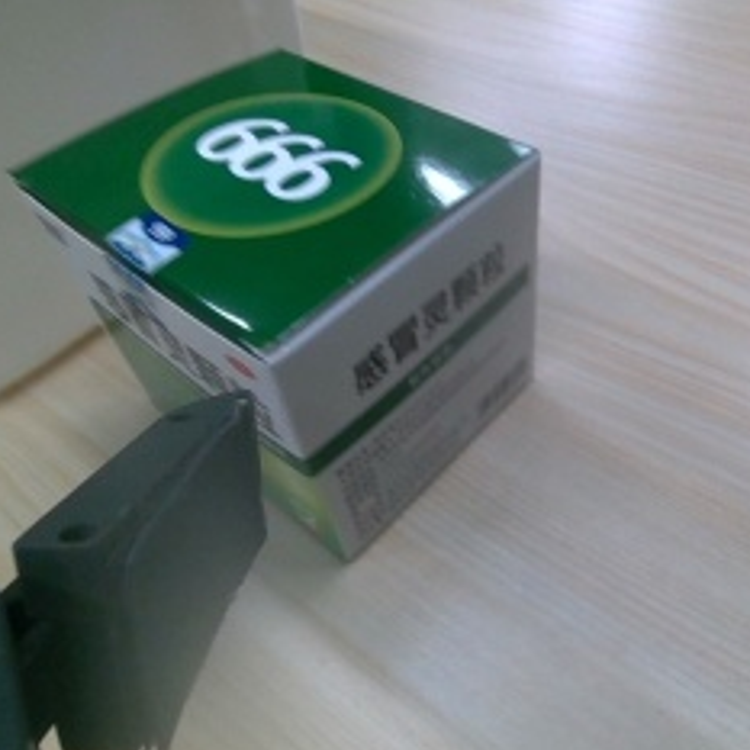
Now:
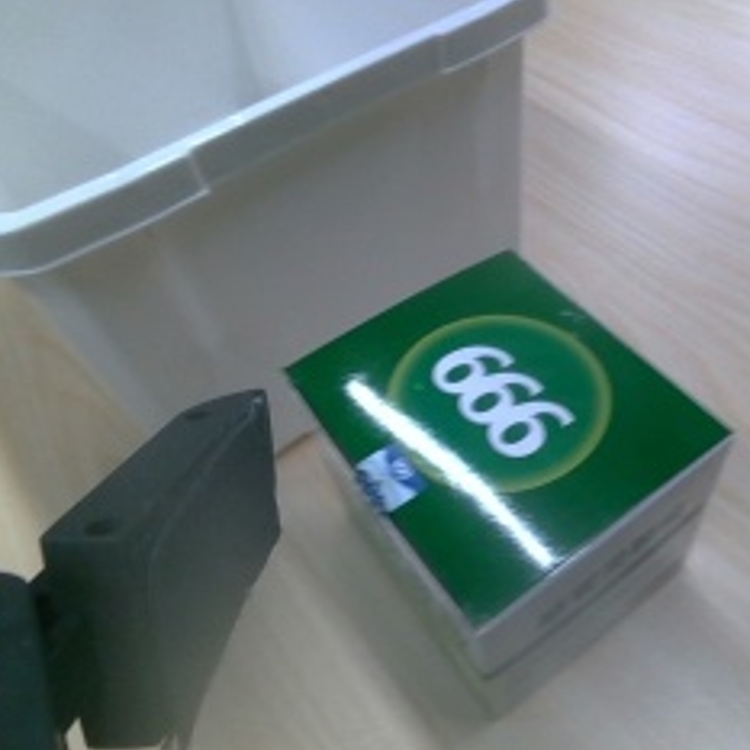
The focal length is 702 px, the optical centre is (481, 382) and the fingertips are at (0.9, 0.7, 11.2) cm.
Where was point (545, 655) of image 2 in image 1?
[383, 451]
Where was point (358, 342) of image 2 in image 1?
[103, 135]
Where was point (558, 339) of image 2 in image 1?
[340, 105]
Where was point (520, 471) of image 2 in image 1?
[303, 210]
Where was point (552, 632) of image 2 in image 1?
[380, 409]
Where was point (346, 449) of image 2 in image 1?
[93, 226]
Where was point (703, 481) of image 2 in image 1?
[517, 211]
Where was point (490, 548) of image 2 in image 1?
[274, 277]
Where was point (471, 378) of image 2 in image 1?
[240, 145]
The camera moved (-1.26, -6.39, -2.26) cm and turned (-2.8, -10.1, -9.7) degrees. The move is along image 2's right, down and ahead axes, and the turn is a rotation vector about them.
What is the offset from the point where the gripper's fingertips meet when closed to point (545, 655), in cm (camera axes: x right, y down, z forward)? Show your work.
In image 1: (383, 451)
Lens distortion: small
Without the rotation = (383, 451) rotated by (2.8, 10.1, 9.7) degrees = (500, 409)
Shift in y = 409 − 655 = -246 px
Pixels from centre = 409 − 382 = 27 px
Depth = (focal length × move down − pixels from centre × move ahead) ÷ shift = (702 × (-6.39) − 27 × (-2.26)) ÷ (-246) = (-4485.78 − (-61.02)) ÷ (-246) = -4424.76 ÷ (-246) = 18.0 cm
Right of the camera = (x − centre x) × depth ÷ focal length = (545 − 481) × 18.0 ÷ 702 = 1.6 cm
Down from the camera = (y − centre y) × depth ÷ focal length = (655 − 382) × 18.0 ÷ 702 = 7.0 cm
Offset = (right, down, depth) − fingertips = (1.6, 7.0, 18.0) − (0.9, 0.7, 11.2) = (0.7, 6.3, 6.8) cm
Is that point where the fingertips would close? no
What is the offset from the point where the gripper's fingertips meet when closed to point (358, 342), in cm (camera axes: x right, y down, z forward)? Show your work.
In image 1: (103, 135)
Lens distortion: small
Without the rotation = (103, 135) rotated by (2.8, 10.1, 9.7) degrees = (290, 67)
Shift in y = 67 − 342 = -275 px
Pixels from centre = 67 − 382 = -315 px
Depth = (focal length × move down − pixels from centre × move ahead) ÷ shift = (702 × (-6.39) − (-315) × (-2.26)) ÷ (-275) = (-4485.78 − 711.9) ÷ (-275) = -5197.68 ÷ (-275) = 18.9 cm
Right of the camera = (x − centre x) × depth ÷ focal length = (358 − 481) × 18.9 ÷ 702 = -3.3 cm
Down from the camera = (y − centre y) × depth ÷ focal length = (342 − 382) × 18.9 ÷ 702 = -1.1 cm
Offset = (right, down, depth) − fingertips = (-3.3, -1.1, 18.9) − (0.9, 0.7, 11.2) = (-4.2, -1.8, 7.7) cm
Is that point where the fingertips would close? no
